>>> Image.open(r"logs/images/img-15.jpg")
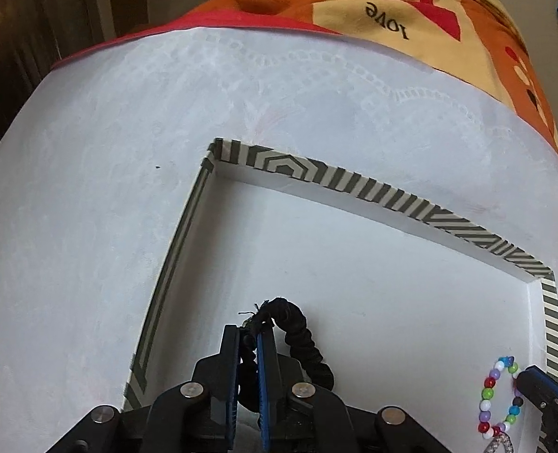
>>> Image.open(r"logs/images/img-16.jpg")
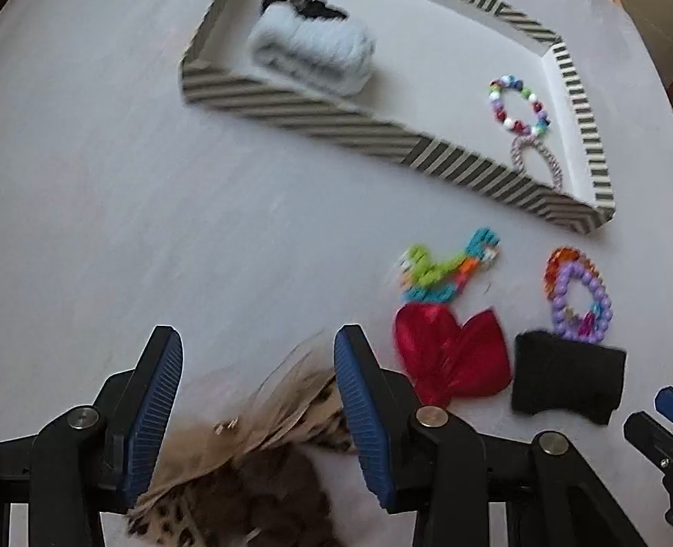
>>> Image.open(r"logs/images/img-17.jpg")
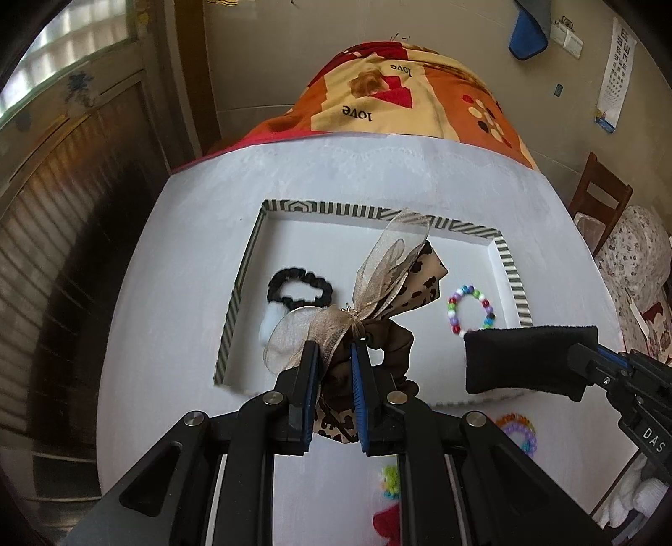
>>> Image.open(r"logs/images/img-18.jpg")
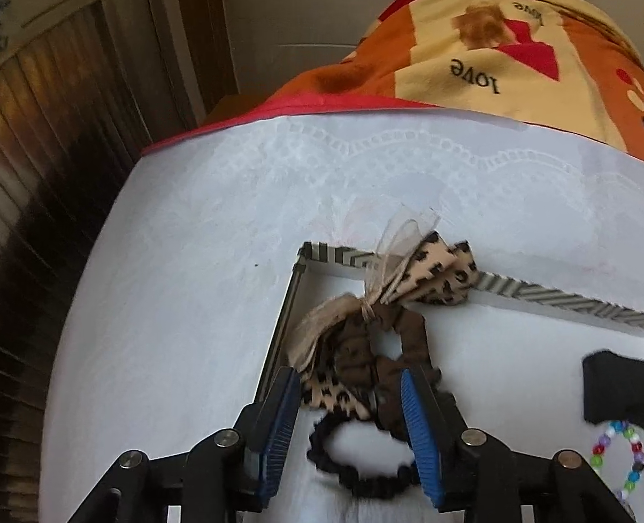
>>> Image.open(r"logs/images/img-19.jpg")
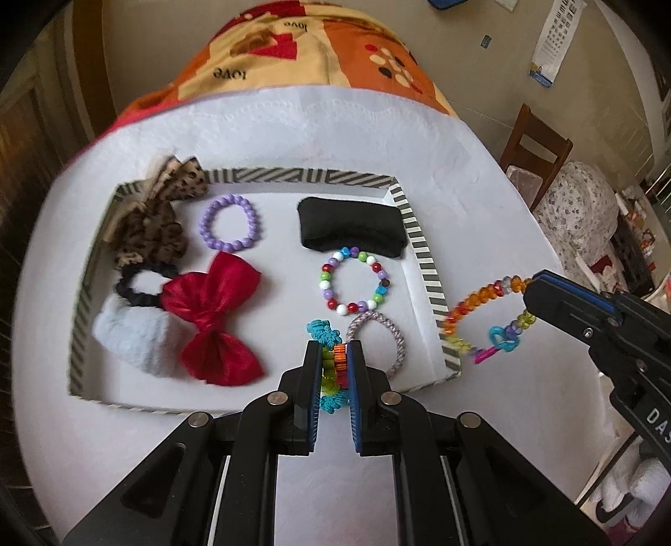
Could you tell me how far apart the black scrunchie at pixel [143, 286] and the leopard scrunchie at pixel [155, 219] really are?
6.8 centimetres
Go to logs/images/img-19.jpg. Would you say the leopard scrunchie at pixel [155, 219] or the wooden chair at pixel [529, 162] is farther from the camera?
The wooden chair
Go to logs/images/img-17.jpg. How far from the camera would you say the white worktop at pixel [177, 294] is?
26.5 centimetres
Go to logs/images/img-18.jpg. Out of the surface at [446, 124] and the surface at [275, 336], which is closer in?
The surface at [275, 336]
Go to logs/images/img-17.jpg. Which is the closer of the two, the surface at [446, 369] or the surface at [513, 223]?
The surface at [446, 369]
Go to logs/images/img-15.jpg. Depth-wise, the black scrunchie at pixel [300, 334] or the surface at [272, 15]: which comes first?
The black scrunchie at pixel [300, 334]
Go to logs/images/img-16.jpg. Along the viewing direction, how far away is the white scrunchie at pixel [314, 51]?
23.5 centimetres
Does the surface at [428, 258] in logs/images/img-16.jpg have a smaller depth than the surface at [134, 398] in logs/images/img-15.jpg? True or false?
False
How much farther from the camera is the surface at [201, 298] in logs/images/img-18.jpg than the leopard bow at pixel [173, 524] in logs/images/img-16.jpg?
7.0 centimetres
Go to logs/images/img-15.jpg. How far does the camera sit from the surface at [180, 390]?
7.0 centimetres
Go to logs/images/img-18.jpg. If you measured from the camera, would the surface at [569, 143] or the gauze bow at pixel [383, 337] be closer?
The gauze bow at pixel [383, 337]
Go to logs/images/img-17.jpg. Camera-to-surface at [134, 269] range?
27.4 centimetres
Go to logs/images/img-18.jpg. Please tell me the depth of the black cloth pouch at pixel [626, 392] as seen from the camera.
14.4 centimetres
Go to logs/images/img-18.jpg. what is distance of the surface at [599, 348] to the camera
18.7 centimetres
